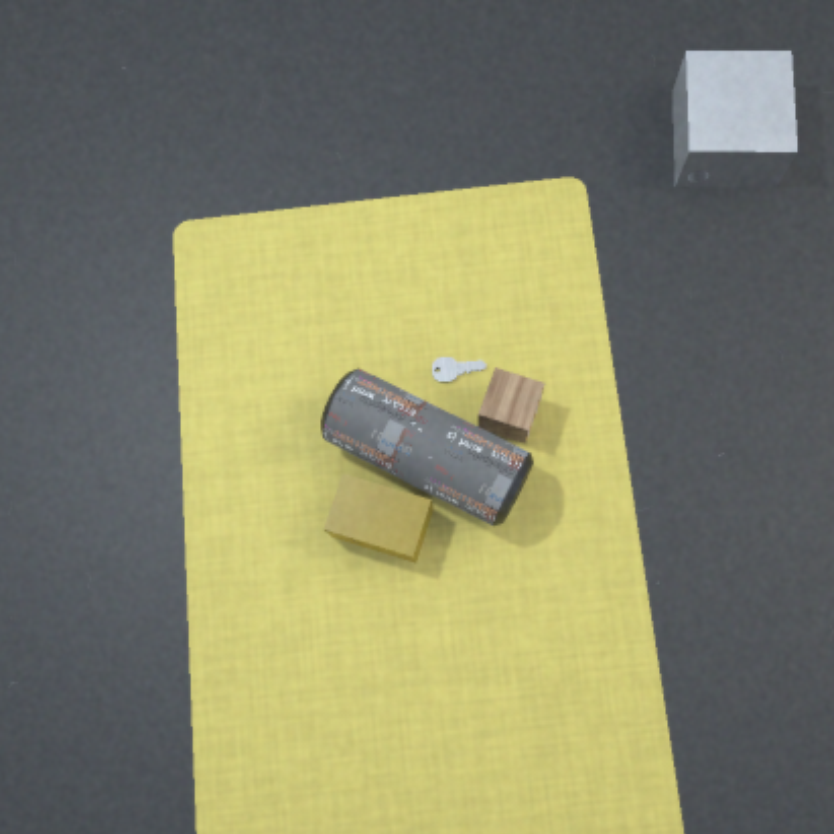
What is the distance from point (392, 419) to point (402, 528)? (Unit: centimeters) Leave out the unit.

7

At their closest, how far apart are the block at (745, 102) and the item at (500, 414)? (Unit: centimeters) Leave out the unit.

19

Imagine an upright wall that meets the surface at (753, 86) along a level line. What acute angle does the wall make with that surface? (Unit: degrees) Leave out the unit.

90

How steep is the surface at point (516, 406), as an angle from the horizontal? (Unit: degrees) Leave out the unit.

0

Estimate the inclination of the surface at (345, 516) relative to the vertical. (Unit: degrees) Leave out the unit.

90

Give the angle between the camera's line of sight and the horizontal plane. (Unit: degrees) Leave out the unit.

73

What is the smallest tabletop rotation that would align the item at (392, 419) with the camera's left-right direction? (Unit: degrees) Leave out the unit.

28

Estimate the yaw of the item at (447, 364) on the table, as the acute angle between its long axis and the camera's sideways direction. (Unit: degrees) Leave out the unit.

4

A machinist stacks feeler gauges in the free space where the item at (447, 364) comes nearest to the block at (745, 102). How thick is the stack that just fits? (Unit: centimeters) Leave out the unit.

19

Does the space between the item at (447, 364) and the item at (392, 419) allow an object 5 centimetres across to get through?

No.

